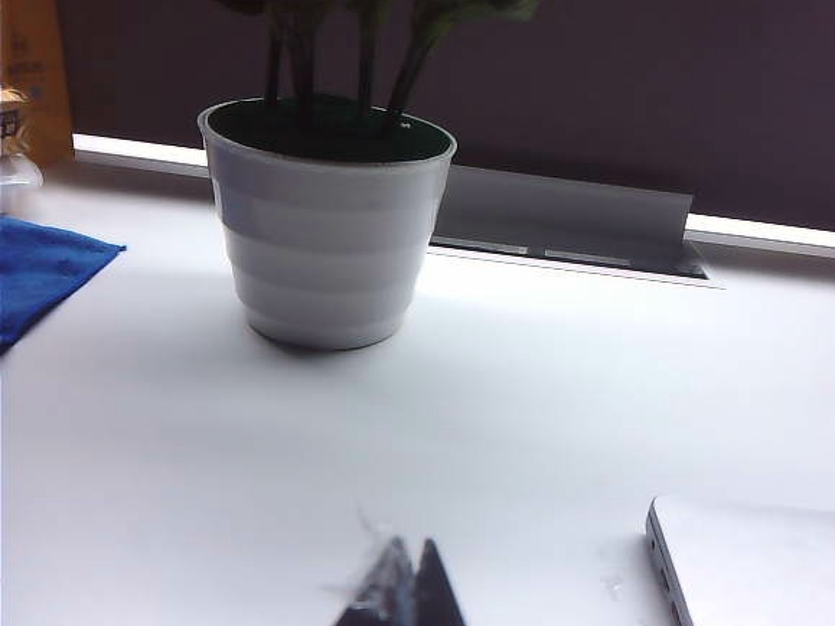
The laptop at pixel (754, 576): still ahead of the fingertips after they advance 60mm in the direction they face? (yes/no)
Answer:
Yes
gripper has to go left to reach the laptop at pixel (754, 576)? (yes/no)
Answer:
No
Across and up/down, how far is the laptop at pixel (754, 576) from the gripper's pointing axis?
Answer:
130mm to the right, then 163mm down
